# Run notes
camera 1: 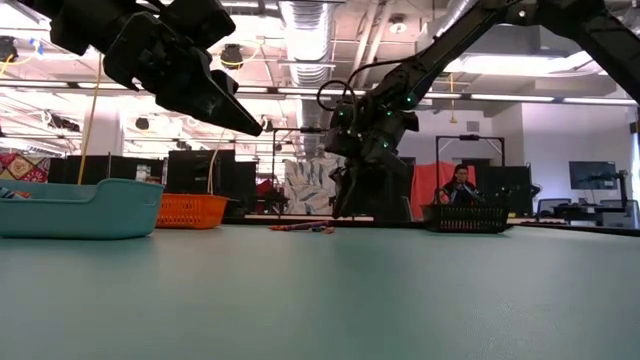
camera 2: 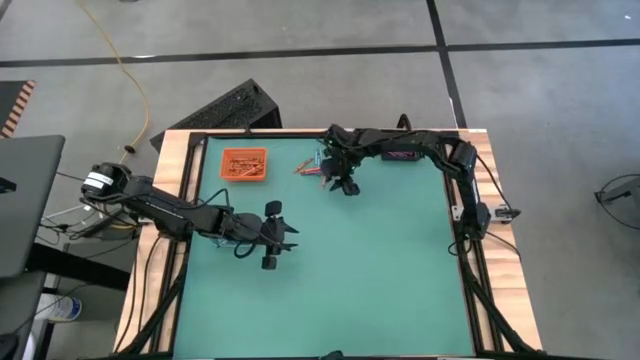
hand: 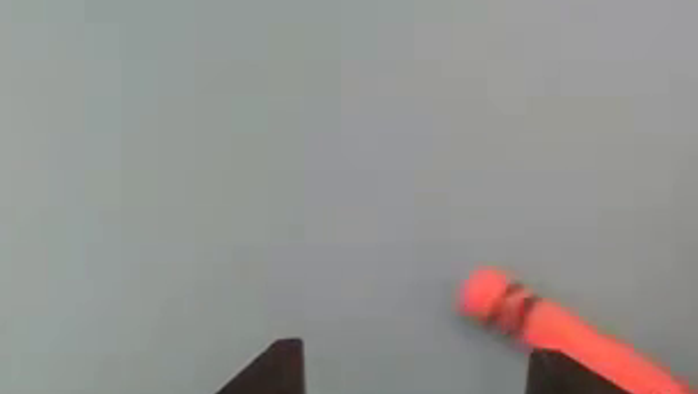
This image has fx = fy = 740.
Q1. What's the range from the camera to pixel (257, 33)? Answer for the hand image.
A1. Estimated at 15.5 cm.

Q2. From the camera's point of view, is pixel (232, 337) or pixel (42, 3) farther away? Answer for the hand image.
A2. The more distant is pixel (42, 3).

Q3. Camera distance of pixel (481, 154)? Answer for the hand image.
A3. 14.5 cm.

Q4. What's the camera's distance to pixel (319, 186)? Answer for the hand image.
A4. Roughly 14.4 cm from the viewpoint.

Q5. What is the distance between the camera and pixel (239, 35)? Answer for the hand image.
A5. That's 15.5 cm.

